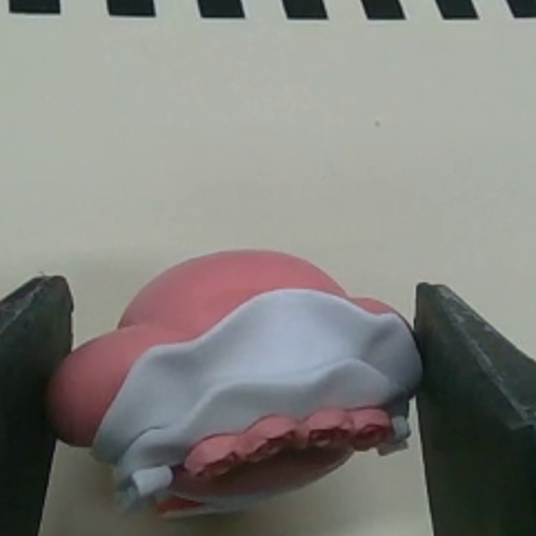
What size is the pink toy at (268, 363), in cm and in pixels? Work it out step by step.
Actual size ≈ 5.0 cm
Endpoints: (65, 442), (397, 314)
Apparent size = √((397 − 65)² + (442 − 314)²) = 356 px
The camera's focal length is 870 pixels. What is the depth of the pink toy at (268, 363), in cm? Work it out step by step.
Depth = focal length × actual size / apparent size = 870 × 5.0 / 356 = 12.2 cm
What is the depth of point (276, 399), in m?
0.112
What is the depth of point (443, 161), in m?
0.224
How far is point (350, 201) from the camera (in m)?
0.209
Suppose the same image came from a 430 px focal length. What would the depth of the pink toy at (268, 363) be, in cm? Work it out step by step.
Depth = focal length × actual size / apparent size = 430 × 5.0 / 356 = 6.0 cm
